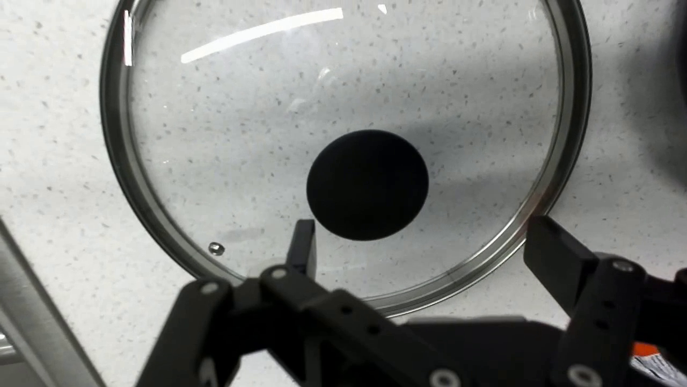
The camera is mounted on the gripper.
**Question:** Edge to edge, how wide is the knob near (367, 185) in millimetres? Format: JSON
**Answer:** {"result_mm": 57}

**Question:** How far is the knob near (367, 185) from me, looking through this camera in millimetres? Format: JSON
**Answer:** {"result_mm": 182}

